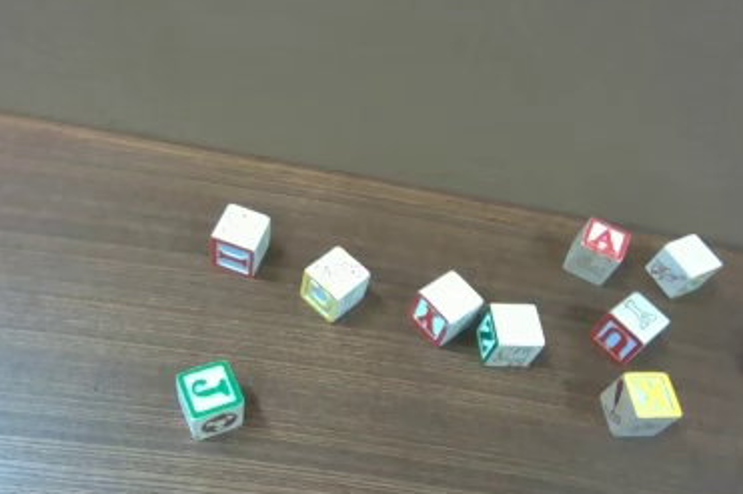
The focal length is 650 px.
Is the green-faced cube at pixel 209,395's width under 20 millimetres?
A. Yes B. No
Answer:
B. No
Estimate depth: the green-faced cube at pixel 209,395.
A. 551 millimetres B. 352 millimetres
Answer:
B. 352 millimetres
